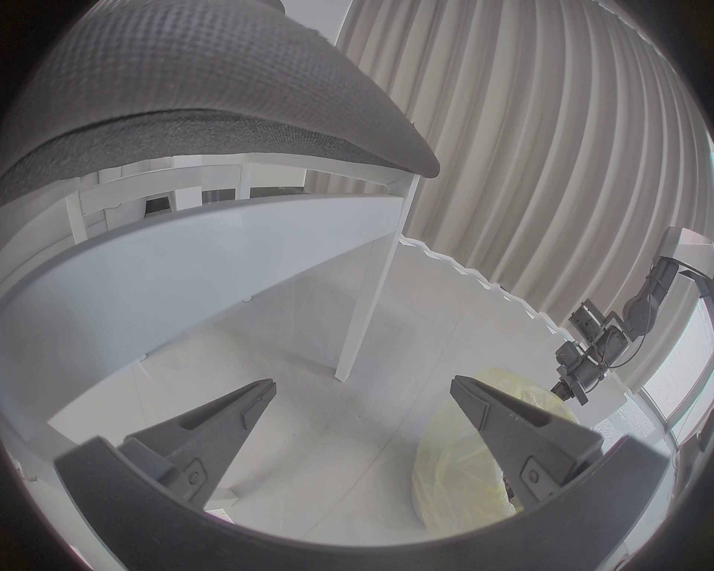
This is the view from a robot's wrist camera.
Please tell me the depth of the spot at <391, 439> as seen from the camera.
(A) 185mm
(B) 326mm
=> (B)
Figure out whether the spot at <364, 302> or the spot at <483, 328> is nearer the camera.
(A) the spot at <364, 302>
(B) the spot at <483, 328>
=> (A)
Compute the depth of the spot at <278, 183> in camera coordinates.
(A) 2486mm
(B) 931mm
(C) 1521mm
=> (C)
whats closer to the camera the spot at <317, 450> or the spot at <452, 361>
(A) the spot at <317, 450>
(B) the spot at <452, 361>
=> (A)
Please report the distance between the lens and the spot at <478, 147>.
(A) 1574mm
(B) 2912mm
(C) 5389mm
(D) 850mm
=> (D)
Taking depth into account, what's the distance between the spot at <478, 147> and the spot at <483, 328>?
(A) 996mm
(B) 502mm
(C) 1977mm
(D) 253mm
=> (A)
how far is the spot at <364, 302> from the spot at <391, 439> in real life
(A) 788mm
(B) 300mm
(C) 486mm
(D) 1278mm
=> (B)
